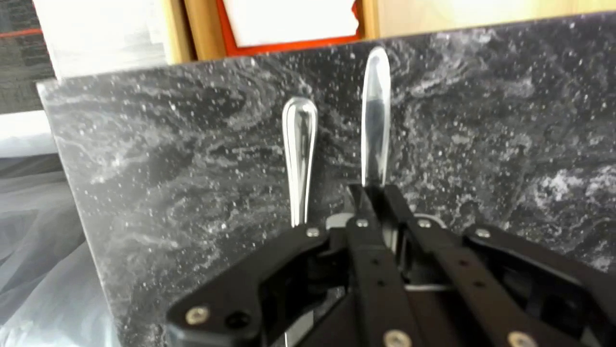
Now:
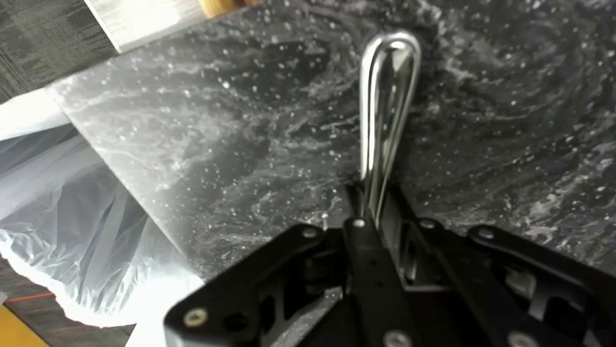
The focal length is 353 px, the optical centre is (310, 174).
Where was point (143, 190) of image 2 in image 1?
[80, 180]
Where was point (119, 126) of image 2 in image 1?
[83, 122]
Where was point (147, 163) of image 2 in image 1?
[93, 157]
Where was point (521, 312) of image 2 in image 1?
on the gripper
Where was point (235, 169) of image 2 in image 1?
[162, 174]
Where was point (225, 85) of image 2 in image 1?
[172, 107]
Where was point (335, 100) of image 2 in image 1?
[244, 132]
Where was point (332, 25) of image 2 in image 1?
[249, 83]
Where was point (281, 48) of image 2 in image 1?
[215, 90]
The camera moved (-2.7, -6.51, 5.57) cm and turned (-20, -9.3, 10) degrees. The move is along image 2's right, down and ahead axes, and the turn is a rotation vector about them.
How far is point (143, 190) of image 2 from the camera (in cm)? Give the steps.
Match in image 1: (80, 180)
Lens distortion: small
Corrected for the turn = (80, 180) rotated by (20, 9.3, -10) degrees = (142, 92)
Shift in y = 92 - 190 = -98 px
Pixels from centre = 92 - 174 = -82 px
Depth = (focal length · move down - pixels from centre · move ahead) / shift = (353 · (-6.51) - (-82) · 5.57) / (-98) = (-2298.03 - (-456.74)) / (-98) = -1841.29 / (-98) = 18.8 cm
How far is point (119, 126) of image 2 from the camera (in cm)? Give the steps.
Match in image 1: (83, 122)
Lens distortion: small
Corrected for the turn = (83, 122) rotated by (20, 9.3, -10) degrees = (124, 33)
Shift in y = 33 - 126 = -93 px
Pixels from centre = 33 - 174 = -141 px
Depth = (focal length · move down - pixels from centre · move ahead) / shift = (353 · (-6.51) - (-141) · 5.57) / (-93) = (-2298.03 - (-785.37)) / (-93) = -1512.66 / (-93) = 16.3 cm
